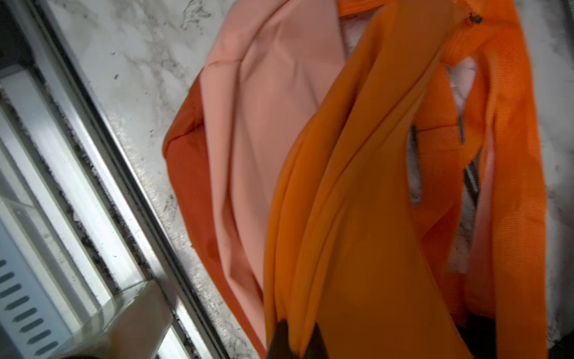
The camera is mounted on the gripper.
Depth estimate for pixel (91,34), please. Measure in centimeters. ~22.7 cm
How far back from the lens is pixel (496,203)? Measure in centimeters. ~23.4 cm
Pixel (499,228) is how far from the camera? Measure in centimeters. ~22.4 cm
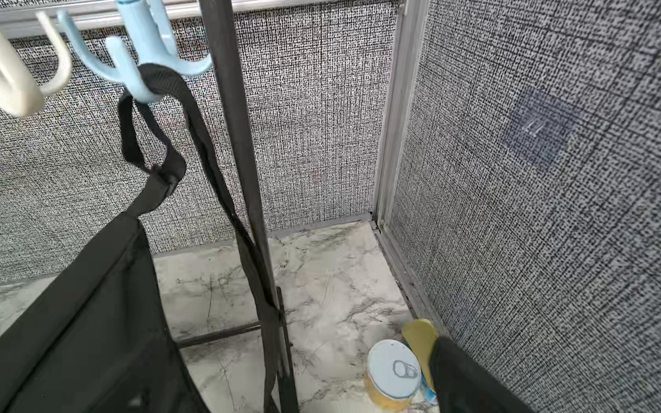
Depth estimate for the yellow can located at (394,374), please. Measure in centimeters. ~41.4 cm
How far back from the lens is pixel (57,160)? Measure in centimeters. ~46.4 cm
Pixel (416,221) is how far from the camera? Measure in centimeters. ~61.0 cm
